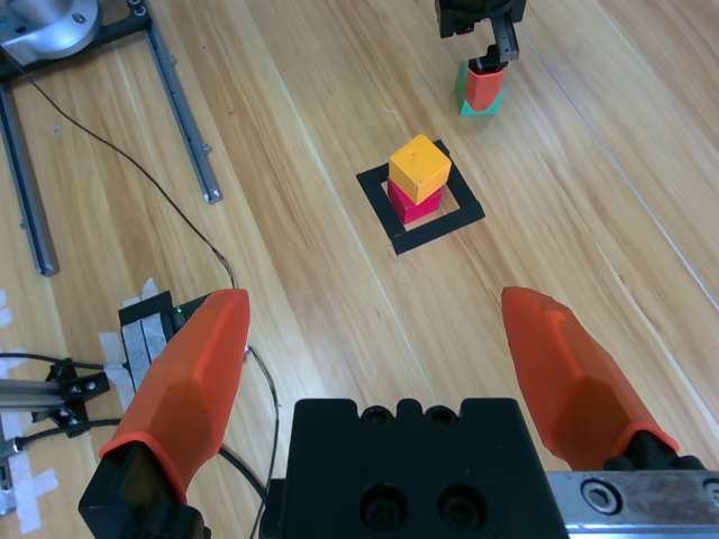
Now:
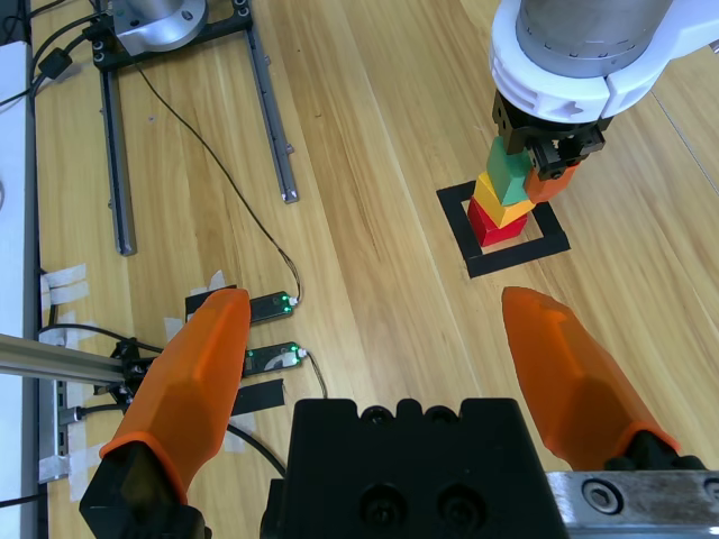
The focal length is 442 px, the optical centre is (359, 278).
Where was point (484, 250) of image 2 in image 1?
[407, 228]
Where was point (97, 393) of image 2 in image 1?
[36, 420]
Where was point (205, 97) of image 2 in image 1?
[111, 103]
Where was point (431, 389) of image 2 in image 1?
[372, 364]
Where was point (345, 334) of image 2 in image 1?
[284, 324]
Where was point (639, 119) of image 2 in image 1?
[533, 86]
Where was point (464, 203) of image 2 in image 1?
[383, 185]
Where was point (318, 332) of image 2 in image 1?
[257, 326]
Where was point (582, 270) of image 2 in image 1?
[497, 234]
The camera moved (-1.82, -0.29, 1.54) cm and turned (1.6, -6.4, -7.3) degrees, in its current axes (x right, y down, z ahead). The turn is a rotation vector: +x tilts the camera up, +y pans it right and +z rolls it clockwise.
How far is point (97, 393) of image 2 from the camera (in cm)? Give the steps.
Same point in image 1: (36, 420)
Lens distortion: small
With the camera's turn undone = (36, 420) rotated by (-1.6, 6.4, 7.3) degrees = (89, 386)
Shift in x = 89 - 97 = -8 px, too small to triangulate
Depth by eye: about 42.8 cm
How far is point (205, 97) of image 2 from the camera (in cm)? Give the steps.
Same point in image 1: (111, 103)
Lens distortion: small
With the camera's turn undone = (111, 103) rotated by (-1.6, 6.4, 7.3) degrees = (196, 100)
Shift in x = 196 - 205 = -9 px, too small to triangulate
Depth by eye: about 53.8 cm
